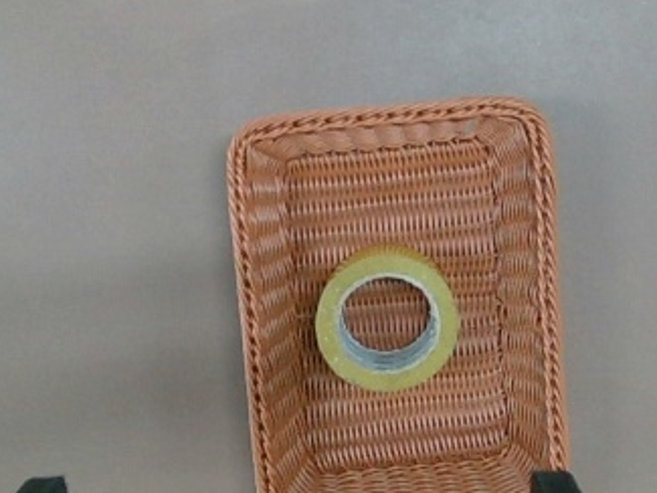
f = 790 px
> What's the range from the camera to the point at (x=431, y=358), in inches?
approx. 24.3 in
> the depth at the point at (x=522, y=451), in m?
approx. 0.656 m
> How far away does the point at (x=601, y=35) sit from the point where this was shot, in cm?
approx. 61.0 cm
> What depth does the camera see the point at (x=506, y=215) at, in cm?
approx. 62.3 cm
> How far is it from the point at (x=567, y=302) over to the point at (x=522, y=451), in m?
approx. 0.130 m
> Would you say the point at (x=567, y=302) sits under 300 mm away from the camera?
no
